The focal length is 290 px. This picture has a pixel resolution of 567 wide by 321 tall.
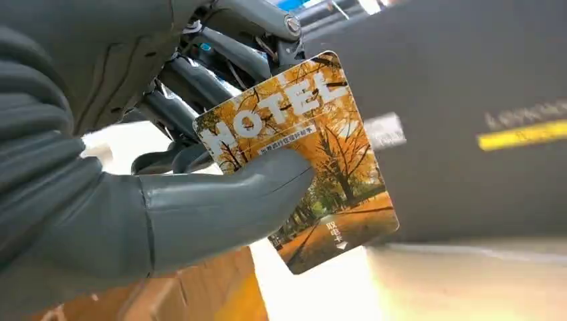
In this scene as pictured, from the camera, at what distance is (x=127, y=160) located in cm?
50.9

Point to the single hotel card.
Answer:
(341, 160)
